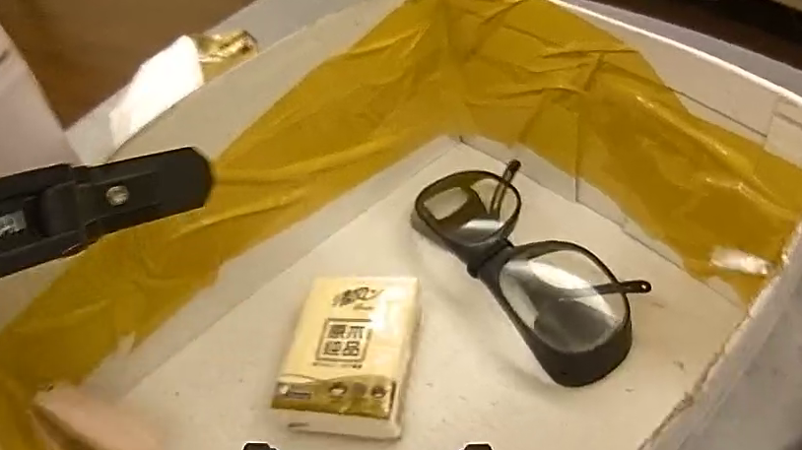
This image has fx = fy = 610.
- the tissue pack real width (millimeters): 56
- camera depth of the tissue pack (millimeters): 257
